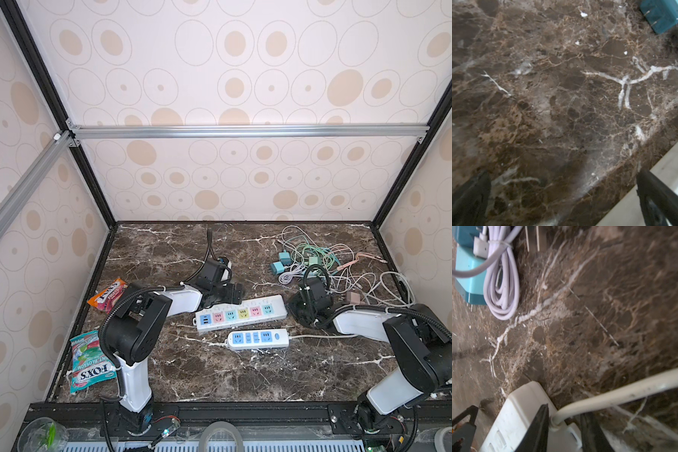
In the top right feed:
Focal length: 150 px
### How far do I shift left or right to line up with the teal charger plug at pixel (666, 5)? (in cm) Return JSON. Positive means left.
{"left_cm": -10.9}

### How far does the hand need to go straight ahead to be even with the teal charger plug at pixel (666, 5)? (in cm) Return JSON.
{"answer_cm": 11.5}

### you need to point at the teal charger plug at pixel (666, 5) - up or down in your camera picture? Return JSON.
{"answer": "up"}

